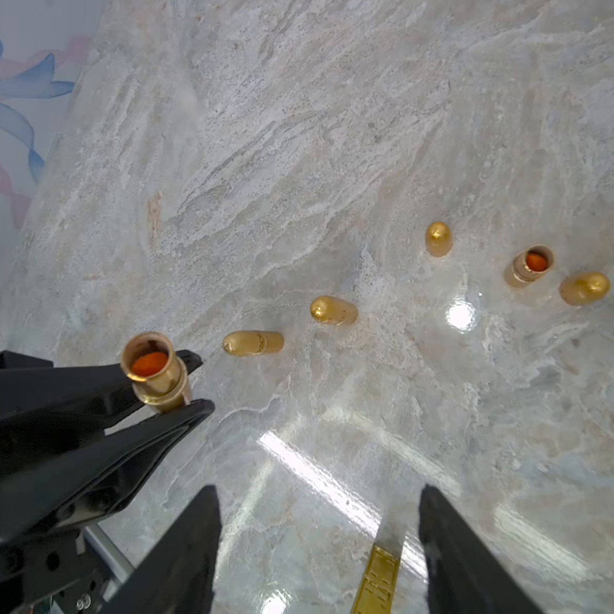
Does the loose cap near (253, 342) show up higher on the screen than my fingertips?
yes

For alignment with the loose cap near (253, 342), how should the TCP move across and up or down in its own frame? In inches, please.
left 2.2 in, down 2.0 in

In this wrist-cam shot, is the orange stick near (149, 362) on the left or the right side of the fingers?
left

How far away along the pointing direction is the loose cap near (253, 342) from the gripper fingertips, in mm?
161 mm

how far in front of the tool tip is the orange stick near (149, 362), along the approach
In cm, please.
3.5 cm

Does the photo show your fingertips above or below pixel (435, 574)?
above

